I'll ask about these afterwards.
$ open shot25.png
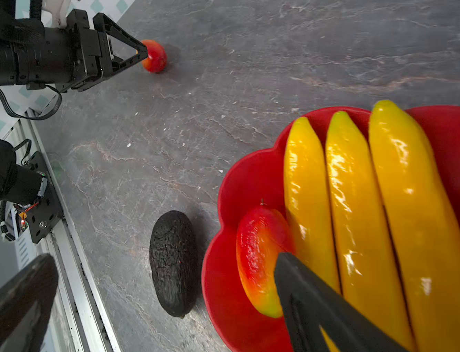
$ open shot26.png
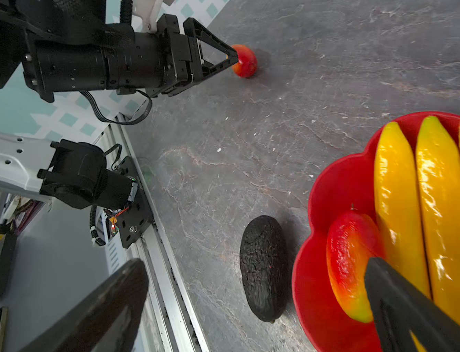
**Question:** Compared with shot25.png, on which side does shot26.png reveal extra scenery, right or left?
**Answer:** left

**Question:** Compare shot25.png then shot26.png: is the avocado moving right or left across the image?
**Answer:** right

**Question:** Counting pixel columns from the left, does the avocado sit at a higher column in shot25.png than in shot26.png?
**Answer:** no

